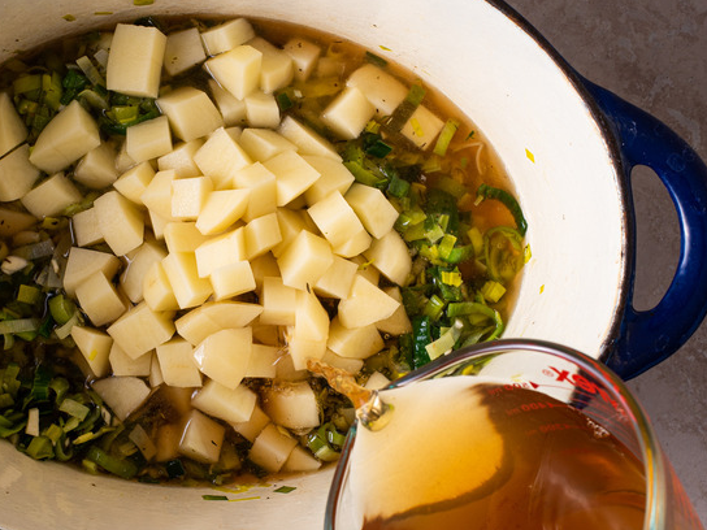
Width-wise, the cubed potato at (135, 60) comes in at 2 centimeters.
